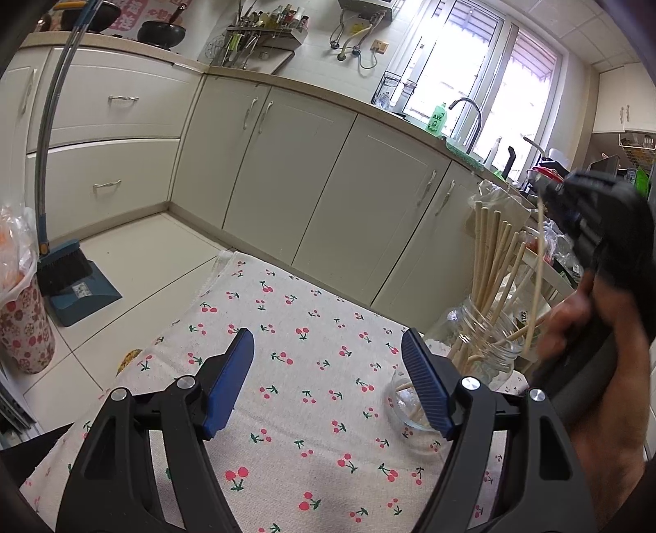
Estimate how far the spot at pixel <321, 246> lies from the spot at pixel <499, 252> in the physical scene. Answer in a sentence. The spot at pixel <499, 252> and the spot at pixel <321, 246> sit about 88.4 centimeters from each other.
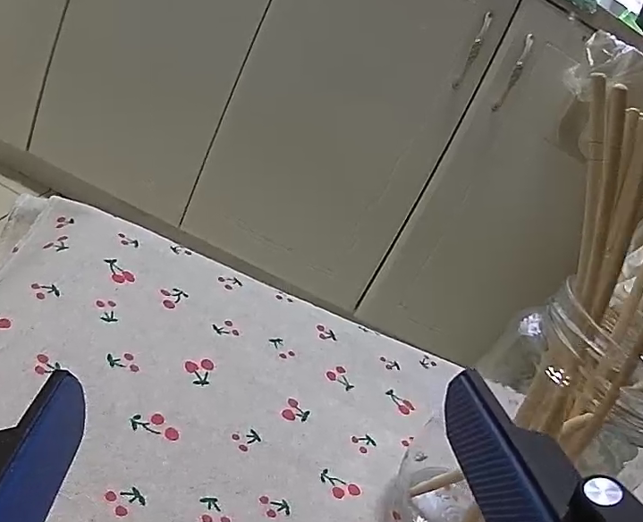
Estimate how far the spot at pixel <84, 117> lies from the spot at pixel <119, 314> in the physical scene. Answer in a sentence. The spot at pixel <119, 314> and the spot at pixel <84, 117> sit about 87.9 centimeters from each other.
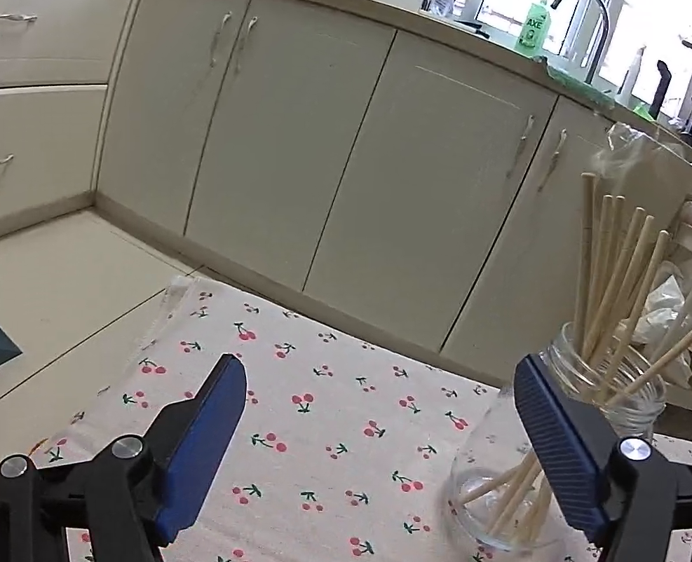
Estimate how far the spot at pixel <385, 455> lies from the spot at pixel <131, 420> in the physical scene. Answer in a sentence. The spot at pixel <131, 420> and the spot at pixel <385, 455> sit about 14.5 centimeters from each other.
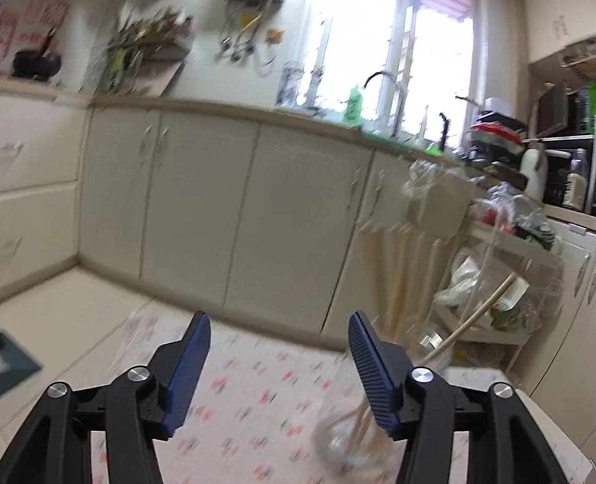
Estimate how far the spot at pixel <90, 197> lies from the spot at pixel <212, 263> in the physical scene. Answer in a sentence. The spot at pixel <212, 263> and the spot at pixel <90, 197> sit about 62.3 centimeters from each other.
